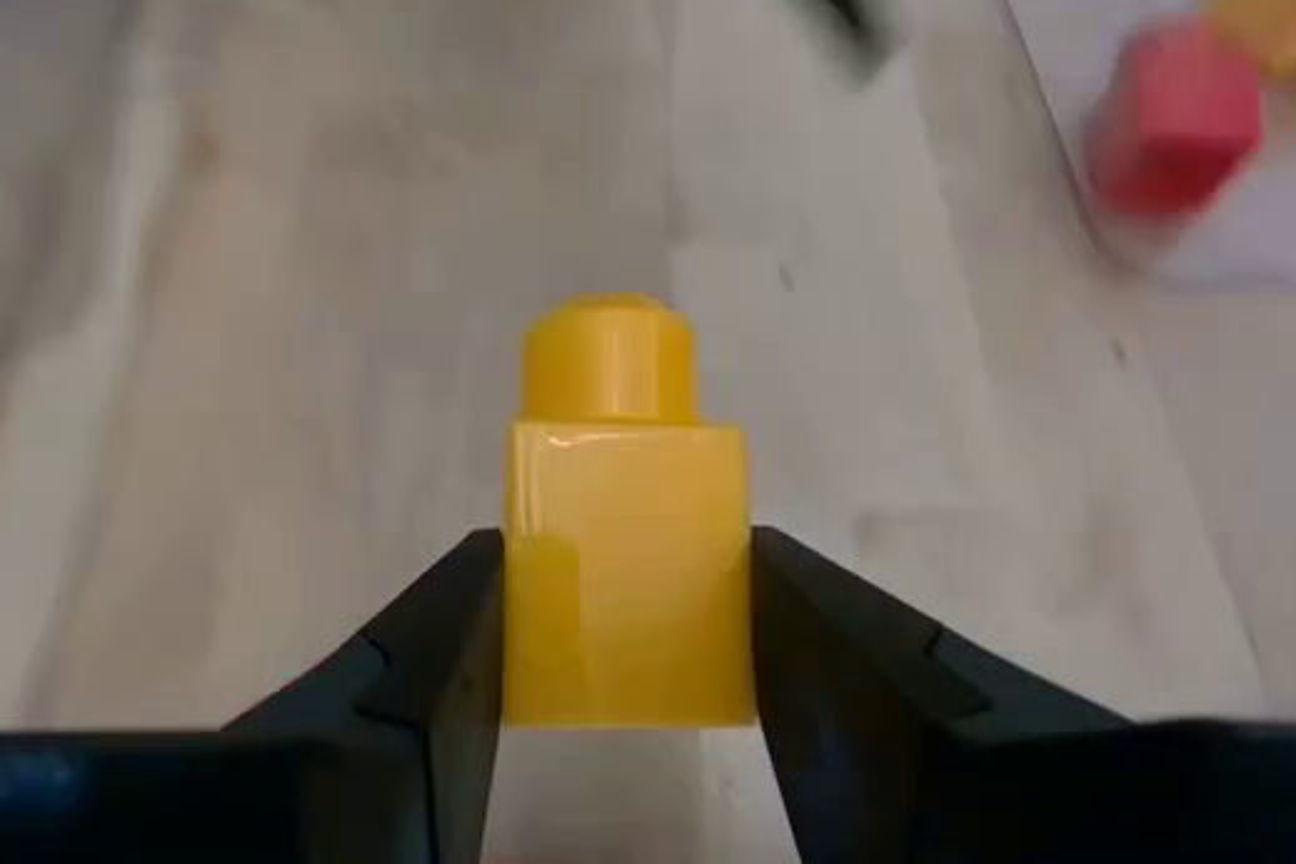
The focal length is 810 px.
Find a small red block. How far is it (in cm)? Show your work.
Location: (1174, 136)
Endpoints: (1108, 94), (1248, 154)
Apparent size = √((1248 − 1108)² + (154 − 94)²) = 152 px
Physical size ≈ 4.4 cm
Distance from the camera = focal length × physical size / apparent size = 810 × 4.4 / 152 = 23.4 cm
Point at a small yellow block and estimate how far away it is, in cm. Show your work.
Location: (625, 473)
Endpoints: (629, 298), (629, 725)
Apparent size = 725 − 298 = 427 px
Physical size ≈ 5.4 cm
Distance from the camera = focal length × physical size / apparent size = 810 × 5.4 / 427 = 10.2 cm
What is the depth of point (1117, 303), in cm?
25.2
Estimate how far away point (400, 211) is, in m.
0.303
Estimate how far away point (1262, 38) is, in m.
0.274
